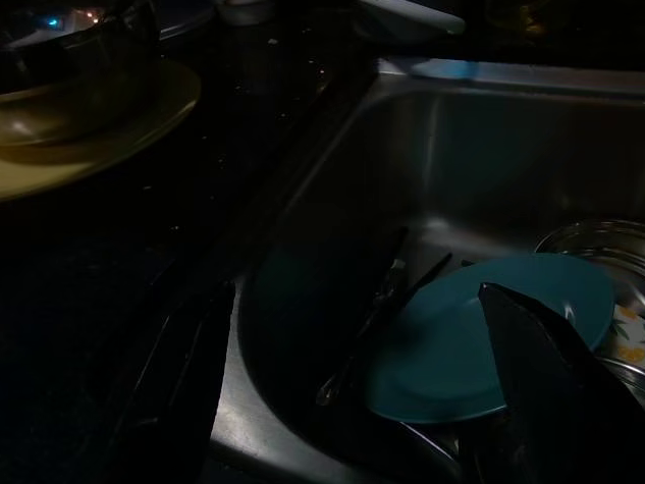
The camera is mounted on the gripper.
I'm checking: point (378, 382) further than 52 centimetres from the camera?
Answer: nope
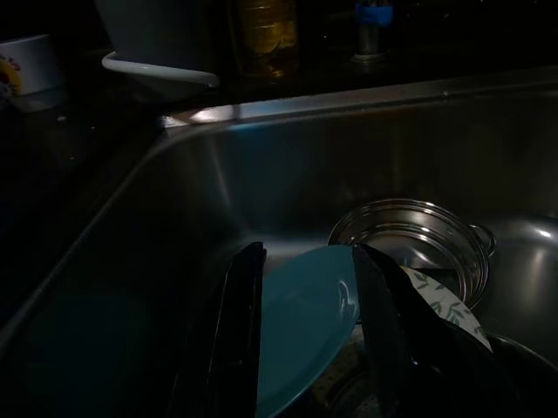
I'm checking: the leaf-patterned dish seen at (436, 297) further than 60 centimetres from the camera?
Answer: nope
